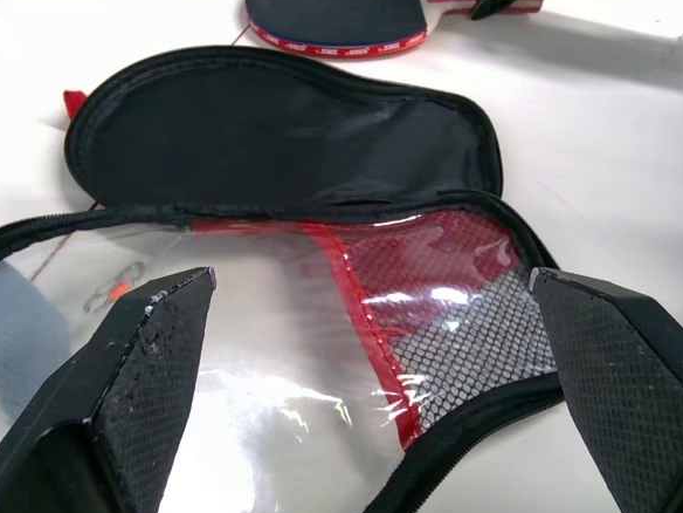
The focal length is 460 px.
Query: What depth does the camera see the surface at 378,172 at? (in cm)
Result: about 28.0cm
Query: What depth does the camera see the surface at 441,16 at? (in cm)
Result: about 38.8cm
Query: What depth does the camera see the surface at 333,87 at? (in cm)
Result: about 32.5cm
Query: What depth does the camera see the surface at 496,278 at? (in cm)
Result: about 23.8cm
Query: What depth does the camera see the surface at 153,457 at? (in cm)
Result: about 6.8cm
